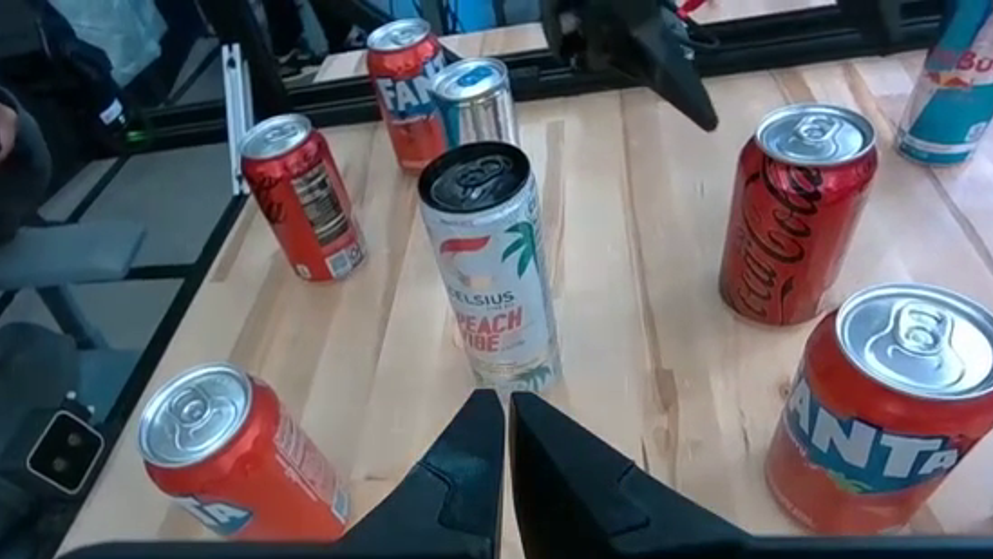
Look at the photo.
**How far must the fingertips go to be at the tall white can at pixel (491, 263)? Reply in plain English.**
Straight-line range from the fingertips to the tall white can at pixel (491, 263): 18.0 centimeters.

